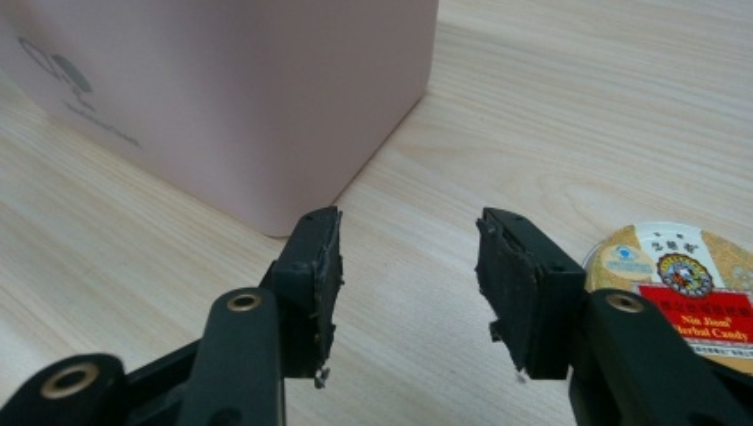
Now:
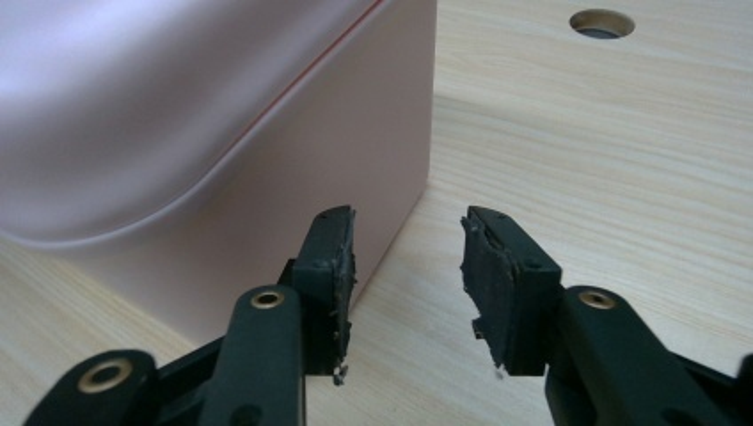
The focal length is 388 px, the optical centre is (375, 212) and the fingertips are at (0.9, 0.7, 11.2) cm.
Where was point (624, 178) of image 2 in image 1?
[612, 97]
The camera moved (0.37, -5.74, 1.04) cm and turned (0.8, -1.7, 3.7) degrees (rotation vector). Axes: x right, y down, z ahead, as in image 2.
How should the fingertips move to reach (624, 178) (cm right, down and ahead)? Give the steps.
Same point in image 1: (612, 97)
Lens distortion: small
Corrected for the turn = (612, 97) rotated by (-0.8, 1.7, -3.7) degrees = (619, 85)
Parallax in y = 85 − 178 = -93 px
Pixels from centre = 85 − 212 = -127 px
Depth = (focal length × move down − pixels from centre × move ahead) ÷ parallax = (388 × (-5.74) − (-127) × 1.04) ÷ (-93) = (-2227.12 − (-132.08)) ÷ (-93) = -2095.04 ÷ (-93) = 22.5 cm
Right of the camera = (x − centre x) × depth ÷ focal length = (624 − 375) × 22.5 ÷ 388 = 14.4 cm
Down from the camera = (y − centre y) × depth ÷ focal length = (178 − 212) × 22.5 ÷ 388 = -2.0 cm
From the fingertips = (right, down, depth) − fingertips = (14.4, -2.0, 22.5) − (0.9, 0.7, 11.2) = (13.5, -2.7, 11.3) cm
Is that point where the fingertips would close? no
